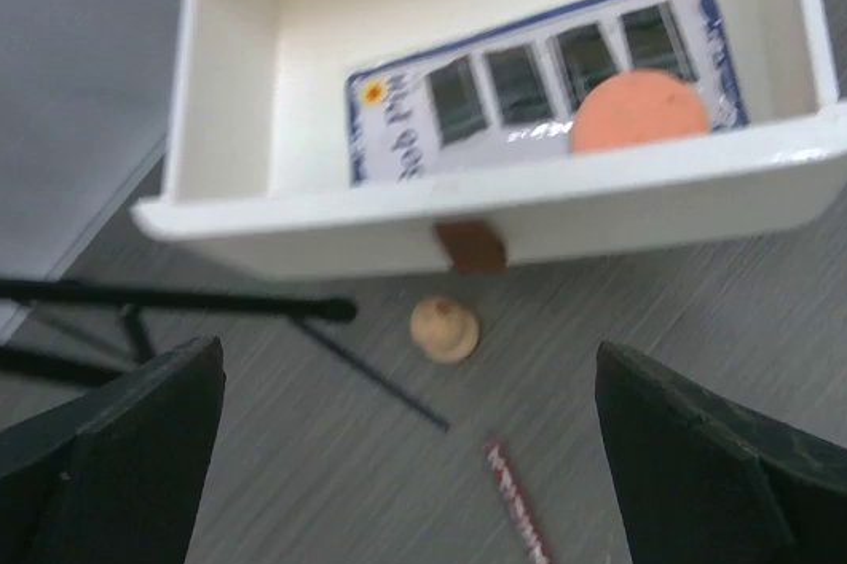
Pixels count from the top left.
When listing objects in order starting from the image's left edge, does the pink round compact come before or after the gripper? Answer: after
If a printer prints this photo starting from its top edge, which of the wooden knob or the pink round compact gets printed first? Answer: the pink round compact
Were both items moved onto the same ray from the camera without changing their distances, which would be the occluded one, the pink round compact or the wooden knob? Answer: the wooden knob
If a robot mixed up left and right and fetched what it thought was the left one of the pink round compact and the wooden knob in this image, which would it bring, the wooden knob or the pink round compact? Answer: the pink round compact
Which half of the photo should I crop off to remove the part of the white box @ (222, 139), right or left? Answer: left
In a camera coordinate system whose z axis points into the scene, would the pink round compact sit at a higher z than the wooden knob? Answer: no
